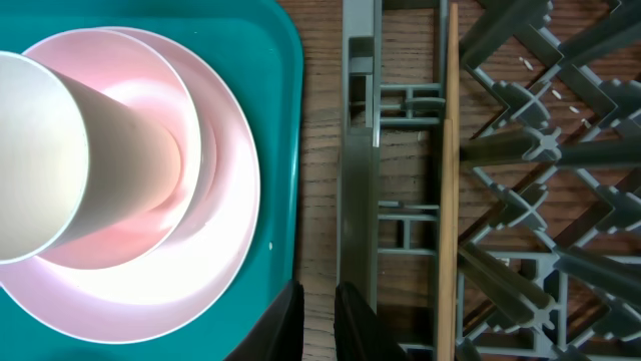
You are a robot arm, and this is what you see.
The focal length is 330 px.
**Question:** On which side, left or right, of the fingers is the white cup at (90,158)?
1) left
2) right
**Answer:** 1) left

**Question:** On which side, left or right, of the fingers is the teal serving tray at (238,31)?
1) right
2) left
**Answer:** 2) left

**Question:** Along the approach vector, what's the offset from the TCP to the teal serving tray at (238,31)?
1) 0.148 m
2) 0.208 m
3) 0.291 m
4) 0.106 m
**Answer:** 1) 0.148 m

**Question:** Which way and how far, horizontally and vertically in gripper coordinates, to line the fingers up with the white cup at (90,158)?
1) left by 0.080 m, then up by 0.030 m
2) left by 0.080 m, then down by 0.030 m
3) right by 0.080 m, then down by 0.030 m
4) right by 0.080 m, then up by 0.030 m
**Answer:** 1) left by 0.080 m, then up by 0.030 m

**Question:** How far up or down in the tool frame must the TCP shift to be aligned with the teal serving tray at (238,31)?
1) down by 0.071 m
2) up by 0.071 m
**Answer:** 2) up by 0.071 m

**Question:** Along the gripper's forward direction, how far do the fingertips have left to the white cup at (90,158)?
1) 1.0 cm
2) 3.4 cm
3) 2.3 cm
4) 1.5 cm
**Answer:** 2) 3.4 cm

